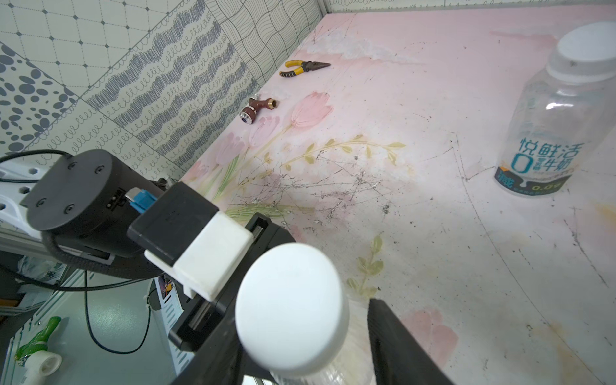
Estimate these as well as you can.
Which sits closer to the camera, the spot at pixel (526, 124) or the spot at pixel (273, 85), in this frame? Answer in a sentence.
Comparing the spot at pixel (526, 124) with the spot at pixel (273, 85), the nearer to the camera is the spot at pixel (526, 124).

Which sits closer to the camera, the spot at pixel (91, 116) or the spot at pixel (436, 165), in this frame? Answer in a sentence.
Comparing the spot at pixel (91, 116) with the spot at pixel (436, 165), the nearer to the camera is the spot at pixel (436, 165).

Which sits closer to the camera, the spot at pixel (279, 157) or the spot at pixel (221, 261), in this frame? Answer in a sentence.
Comparing the spot at pixel (279, 157) with the spot at pixel (221, 261), the nearer to the camera is the spot at pixel (221, 261).

Is the spot at pixel (389, 155) nearer than 20 centimeters to the camera or not? Reply YES or NO.
NO

So how far is the spot at pixel (91, 116) from the spot at pixel (526, 124) (centimetres)? Answer in a sentence.
As the crow flies, the spot at pixel (91, 116) to the spot at pixel (526, 124) is 76.8 centimeters.

Tell me how far it is between the spot at pixel (389, 155) and the spot at pixel (273, 85). [centimetres] Answer in a sentence.
The spot at pixel (389, 155) and the spot at pixel (273, 85) are 43.7 centimeters apart.

